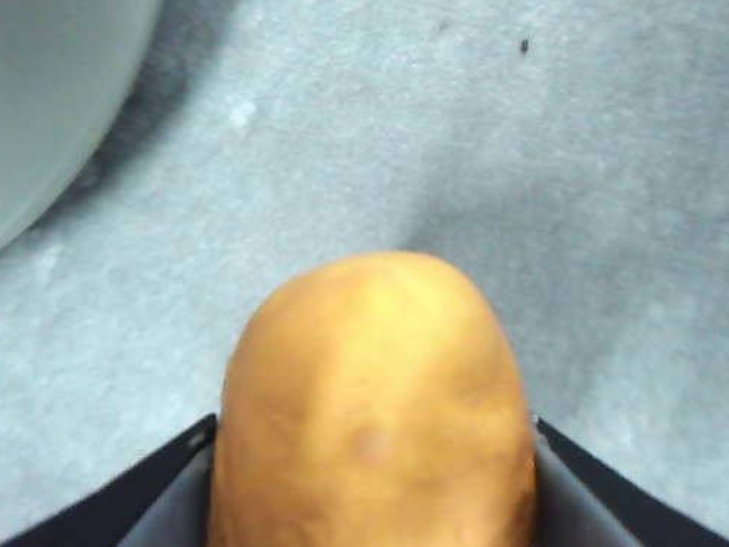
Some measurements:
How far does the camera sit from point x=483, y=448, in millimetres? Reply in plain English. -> 97 millimetres from the camera.
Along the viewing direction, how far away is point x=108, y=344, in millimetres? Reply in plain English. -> 221 millimetres, roughly.
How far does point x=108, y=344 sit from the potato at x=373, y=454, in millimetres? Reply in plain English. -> Around 158 millimetres, point to point.
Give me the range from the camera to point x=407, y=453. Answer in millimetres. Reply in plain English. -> Point x=407, y=453 sits about 90 millimetres away.
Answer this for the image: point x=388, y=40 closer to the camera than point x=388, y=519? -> no
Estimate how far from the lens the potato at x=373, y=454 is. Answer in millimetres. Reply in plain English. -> 88 millimetres, roughly.
